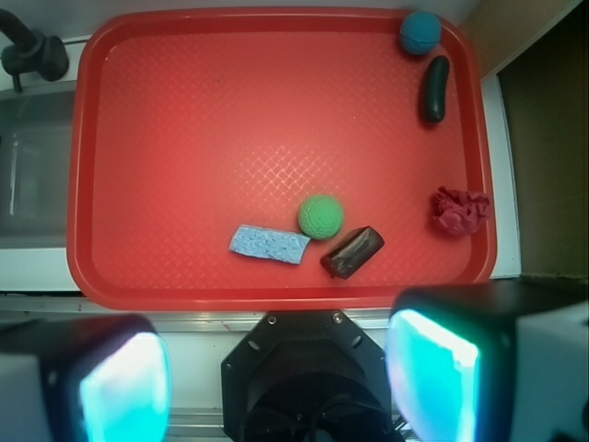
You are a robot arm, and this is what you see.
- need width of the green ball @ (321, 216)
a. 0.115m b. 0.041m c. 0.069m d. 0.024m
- b
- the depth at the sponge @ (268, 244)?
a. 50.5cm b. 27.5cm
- b
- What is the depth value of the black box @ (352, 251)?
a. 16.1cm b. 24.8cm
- b
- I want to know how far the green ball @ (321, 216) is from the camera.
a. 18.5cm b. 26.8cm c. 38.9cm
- b
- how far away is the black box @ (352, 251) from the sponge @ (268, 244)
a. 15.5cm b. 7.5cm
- b
